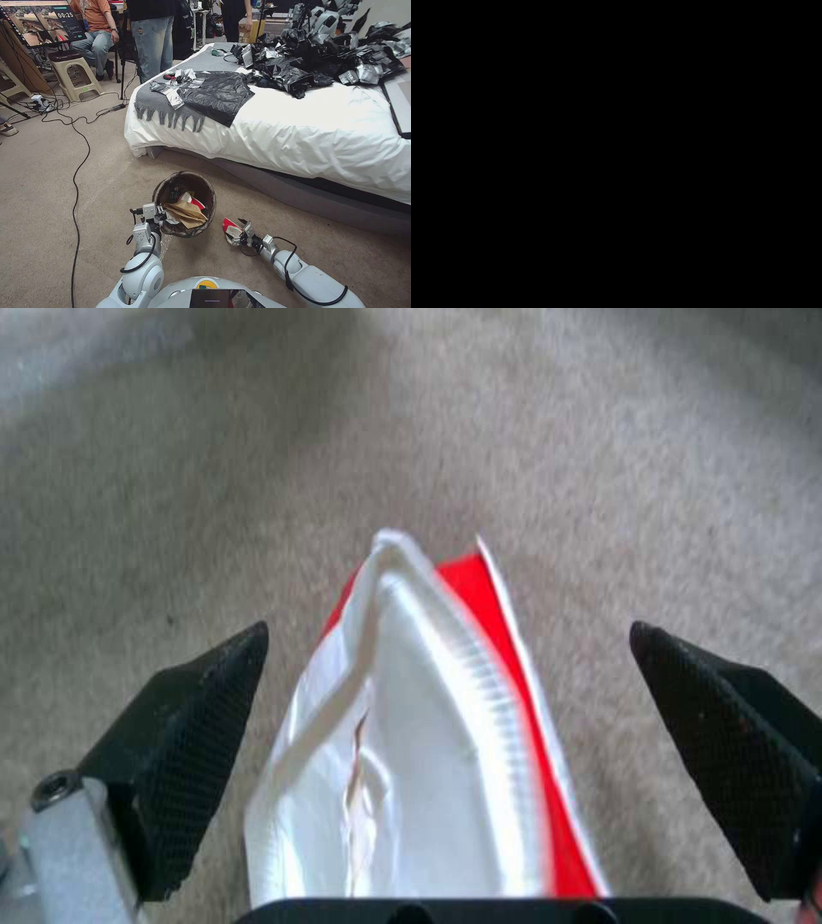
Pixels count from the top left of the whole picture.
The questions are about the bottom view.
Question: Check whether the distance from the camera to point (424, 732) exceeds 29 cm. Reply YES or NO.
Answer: NO

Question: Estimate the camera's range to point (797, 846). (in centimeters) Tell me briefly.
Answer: Looking through the camera, point (797, 846) is about 7.1 cm away.

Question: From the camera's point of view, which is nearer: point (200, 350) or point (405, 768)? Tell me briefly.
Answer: Of point (200, 350) and point (405, 768), the one in front from the camera's view is point (405, 768).

